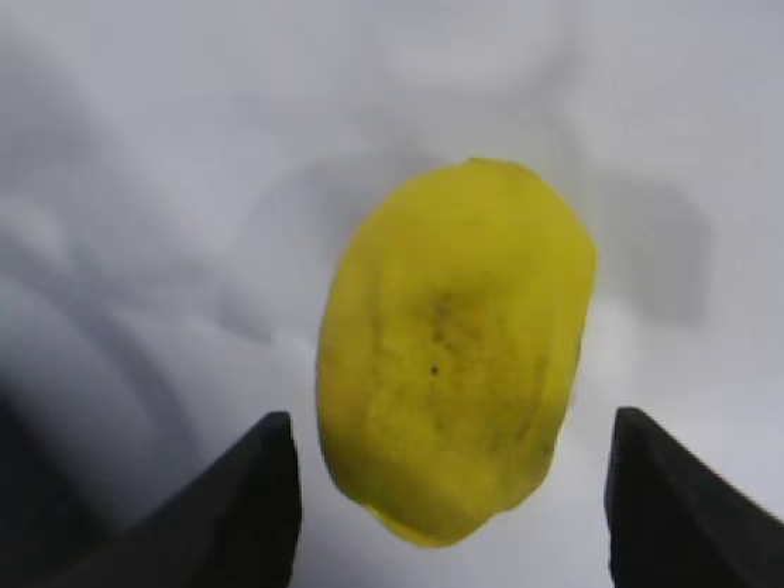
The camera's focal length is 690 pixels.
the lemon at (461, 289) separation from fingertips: 0.04 meters
